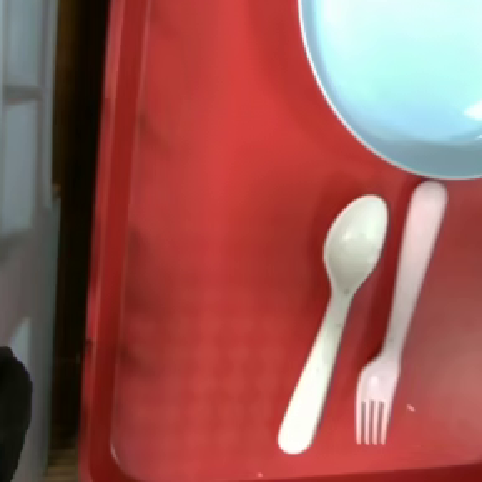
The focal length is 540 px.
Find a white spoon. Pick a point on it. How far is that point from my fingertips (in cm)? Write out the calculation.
Where the fingertips would meet: pixel (283, 377), depth ≈ 9.5 cm
White spoon: pixel (351, 243), depth ≈ 28.9 cm
Ahead = object depth − fingertip depth = 28.9 − 9.5 = 19.4 cm
Right of the fingertips ≈ 3.4 cm
Down from the fingertips ≈ -0.3 cm
Total distance = √(ahead² + right² + down²) = √(19.4² + 3.4² + (-0.3)²) = 19.7 cm
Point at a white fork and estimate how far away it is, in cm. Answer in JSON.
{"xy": [378, 381], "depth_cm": 31.6}
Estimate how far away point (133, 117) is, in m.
0.25
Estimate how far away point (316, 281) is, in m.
0.30
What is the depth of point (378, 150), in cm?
27.0
